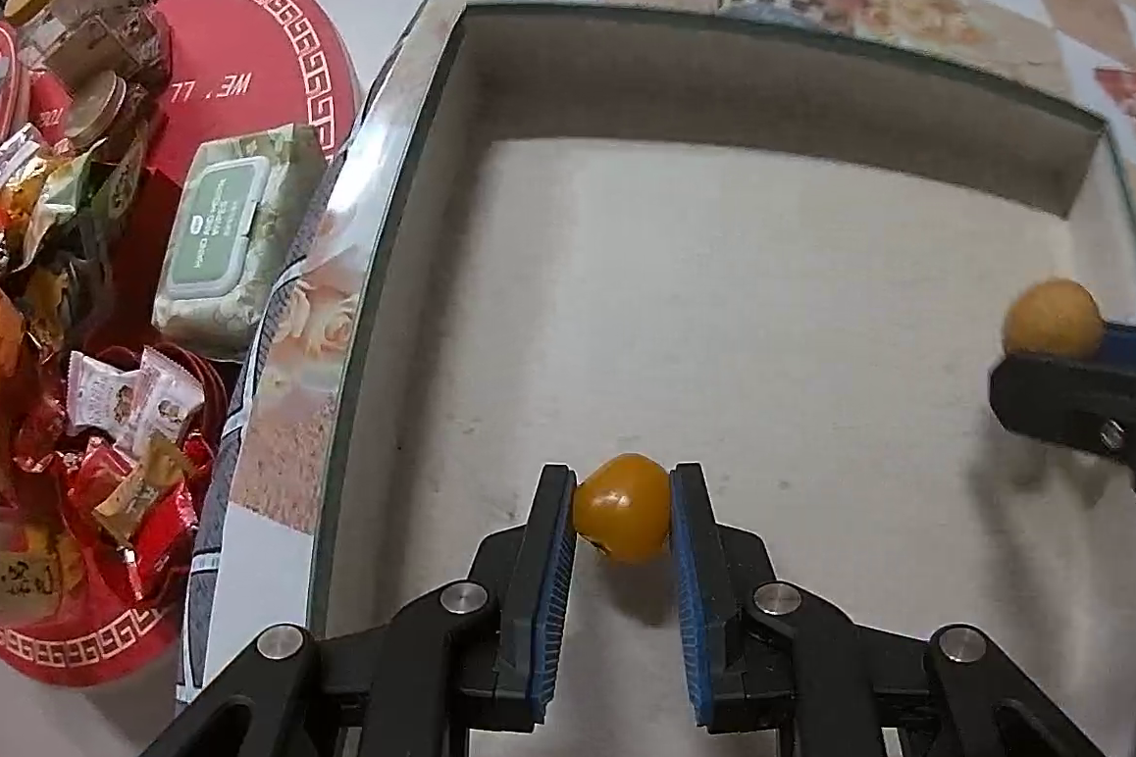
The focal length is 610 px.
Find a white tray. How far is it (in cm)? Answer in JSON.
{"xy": [750, 252], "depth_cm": 16.1}
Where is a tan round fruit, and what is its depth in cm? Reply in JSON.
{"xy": [1056, 318], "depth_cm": 11.3}
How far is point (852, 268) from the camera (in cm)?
16.0
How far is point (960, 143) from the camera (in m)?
0.17
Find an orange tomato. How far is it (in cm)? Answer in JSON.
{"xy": [625, 499], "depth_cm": 11.1}
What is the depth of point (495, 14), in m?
0.15
